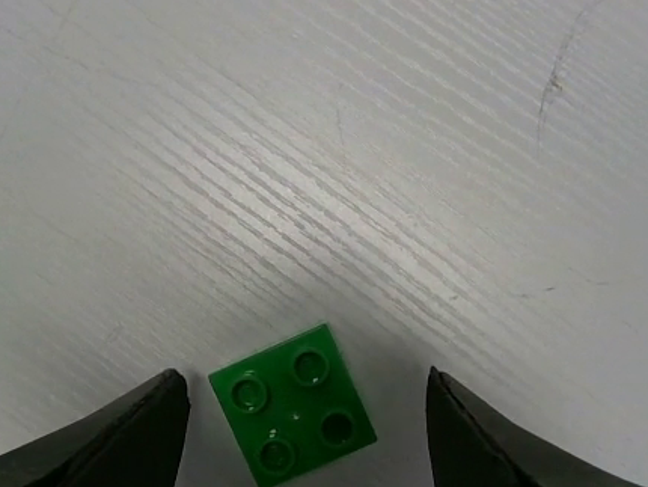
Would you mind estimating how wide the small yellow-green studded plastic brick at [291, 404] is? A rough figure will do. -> 0.03 m
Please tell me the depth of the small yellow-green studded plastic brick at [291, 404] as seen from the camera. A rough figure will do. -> 0.14 m
